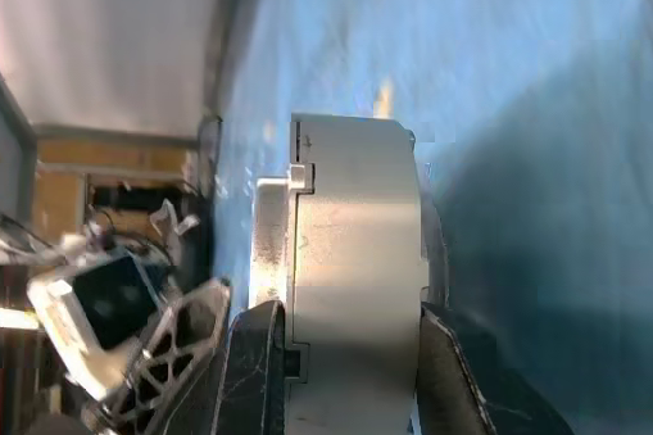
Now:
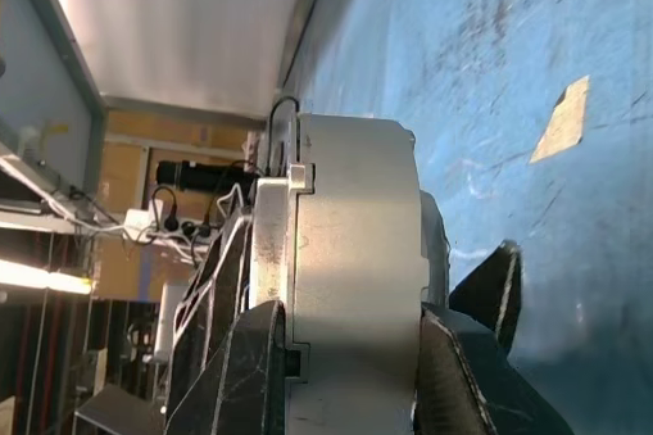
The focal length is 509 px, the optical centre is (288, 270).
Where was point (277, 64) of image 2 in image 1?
[203, 85]
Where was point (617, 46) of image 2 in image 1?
[405, 43]
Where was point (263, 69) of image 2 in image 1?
[190, 90]
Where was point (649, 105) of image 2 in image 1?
[424, 87]
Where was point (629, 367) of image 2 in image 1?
hidden
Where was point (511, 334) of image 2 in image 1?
hidden
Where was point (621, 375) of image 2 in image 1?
hidden
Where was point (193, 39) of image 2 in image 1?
[117, 63]
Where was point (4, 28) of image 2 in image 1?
out of view
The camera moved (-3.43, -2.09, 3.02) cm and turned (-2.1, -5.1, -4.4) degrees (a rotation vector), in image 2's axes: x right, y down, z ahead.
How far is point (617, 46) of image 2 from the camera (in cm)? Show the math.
Match in image 1: (405, 43)
Lens distortion: small
Corrected for the turn = (405, 43) rotated by (2.1, 5.1, 4.4) degrees = (475, 26)
Parallax in x = 475 - 617 = -142 px
Pixels from centre = 475 - 288 = 187 px
Depth = (focal length × move right - pixels from centre × move ahead) / parallax = (509 × (-3.43) - 187 × 3.02) / (-142) = (-1745.87 - 564.74) / (-142) = -2310.61 / (-142) = 16.3 cm
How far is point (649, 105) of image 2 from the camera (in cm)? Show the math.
Match in image 1: (424, 87)
Lens distortion: small
Corrected for the turn = (424, 87) rotated by (2.1, 5.1, 4.4) degrees = (491, 73)
Parallax in x = 491 - 649 = -158 px
Pixels from centre = 491 - 288 = 203 px
Depth = (focal length × move right - pixels from centre × move ahead) / parallax = (509 × (-3.43) - 203 × 3.02) / (-158) = (-1745.87 - 613.06) / (-158) = -2358.93 / (-158) = 14.9 cm
